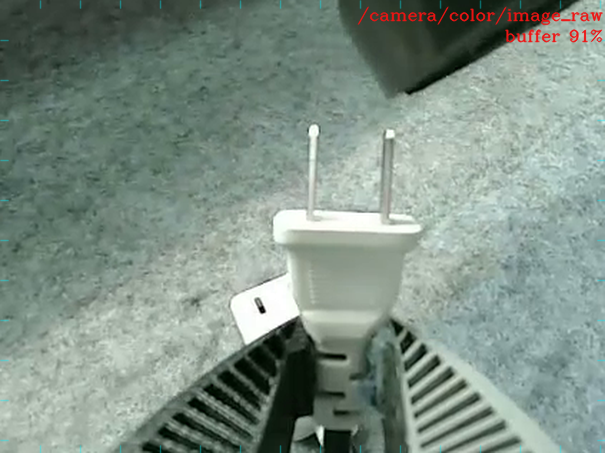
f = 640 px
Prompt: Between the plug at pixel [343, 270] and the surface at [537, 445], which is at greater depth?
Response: The plug at pixel [343, 270].

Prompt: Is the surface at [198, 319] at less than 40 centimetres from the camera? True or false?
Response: True.

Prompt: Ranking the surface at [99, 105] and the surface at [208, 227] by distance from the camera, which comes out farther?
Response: The surface at [99, 105].

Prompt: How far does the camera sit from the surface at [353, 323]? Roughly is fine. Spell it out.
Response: Twelve centimetres.

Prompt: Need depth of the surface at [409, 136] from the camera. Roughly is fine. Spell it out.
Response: Thirty centimetres.

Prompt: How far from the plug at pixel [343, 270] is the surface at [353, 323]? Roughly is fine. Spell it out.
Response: One centimetre.

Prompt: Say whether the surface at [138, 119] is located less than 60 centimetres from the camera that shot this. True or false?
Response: True.

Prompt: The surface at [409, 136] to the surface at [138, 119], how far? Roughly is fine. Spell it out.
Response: Thirteen centimetres.

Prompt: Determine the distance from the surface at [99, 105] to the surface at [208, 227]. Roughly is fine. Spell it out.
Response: Ten centimetres.

